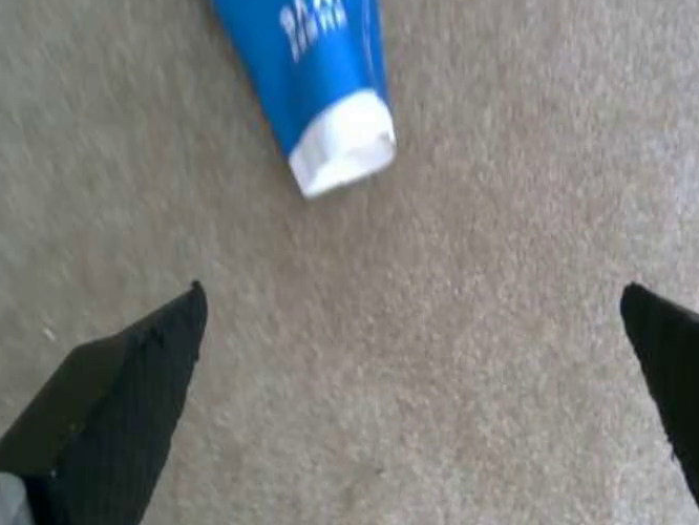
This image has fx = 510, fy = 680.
depth of pixel (x=170, y=488)
Answer in inches. around 9.2 in
is pixel (x=574, y=368) further away than 7 in from cam
(yes/no) yes
Along the optical axis, what's the offset from pixel (x=242, y=244) to pixel (x=489, y=108)? Answer in inches. around 2.0 in
